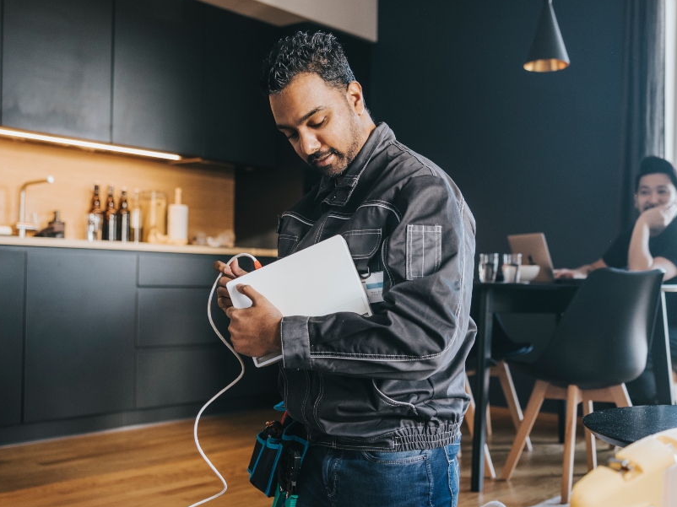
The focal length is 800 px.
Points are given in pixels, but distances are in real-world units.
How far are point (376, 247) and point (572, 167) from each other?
3194 millimetres

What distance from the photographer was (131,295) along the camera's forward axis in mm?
3798

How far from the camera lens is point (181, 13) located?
431 cm

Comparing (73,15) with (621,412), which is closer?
(621,412)

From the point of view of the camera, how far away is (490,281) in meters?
3.10

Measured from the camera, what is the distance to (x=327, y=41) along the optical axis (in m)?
1.46

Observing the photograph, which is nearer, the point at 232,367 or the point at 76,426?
the point at 76,426

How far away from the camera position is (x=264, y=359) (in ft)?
4.46

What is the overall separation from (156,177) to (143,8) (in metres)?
0.99

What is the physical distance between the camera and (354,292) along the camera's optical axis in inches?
53.3

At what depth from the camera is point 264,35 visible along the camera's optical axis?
15.7 ft

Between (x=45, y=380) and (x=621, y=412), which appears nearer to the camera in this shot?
(x=621, y=412)

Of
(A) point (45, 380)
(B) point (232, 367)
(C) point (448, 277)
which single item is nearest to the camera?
(C) point (448, 277)

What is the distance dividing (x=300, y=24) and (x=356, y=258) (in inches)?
144

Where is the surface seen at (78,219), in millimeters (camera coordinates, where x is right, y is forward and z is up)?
(-1397, 4301, 180)

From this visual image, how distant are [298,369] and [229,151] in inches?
131

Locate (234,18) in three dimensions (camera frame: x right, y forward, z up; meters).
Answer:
(-0.59, 4.60, 1.33)

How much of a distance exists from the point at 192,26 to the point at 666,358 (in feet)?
9.58

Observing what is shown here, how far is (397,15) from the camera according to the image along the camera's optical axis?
5.11m

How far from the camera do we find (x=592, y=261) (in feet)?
14.0

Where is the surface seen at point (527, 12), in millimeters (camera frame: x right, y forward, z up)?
(1058, 4558, 1351)

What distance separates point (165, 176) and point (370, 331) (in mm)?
3671

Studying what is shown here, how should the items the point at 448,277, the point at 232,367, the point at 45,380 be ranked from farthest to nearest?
the point at 232,367, the point at 45,380, the point at 448,277
